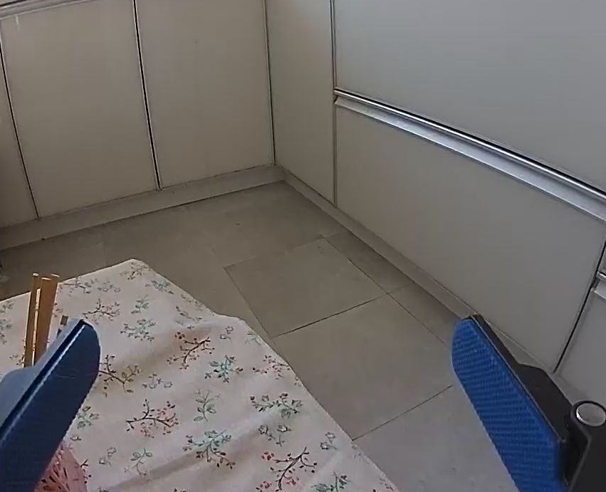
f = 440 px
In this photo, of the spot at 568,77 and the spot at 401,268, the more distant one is the spot at 401,268.
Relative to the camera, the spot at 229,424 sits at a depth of 41.0 cm.
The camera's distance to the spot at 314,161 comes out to 122.2 cm.
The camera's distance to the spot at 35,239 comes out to 120.0 cm.
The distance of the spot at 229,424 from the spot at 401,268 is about 72.3 cm.
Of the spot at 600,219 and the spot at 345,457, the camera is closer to the spot at 345,457.
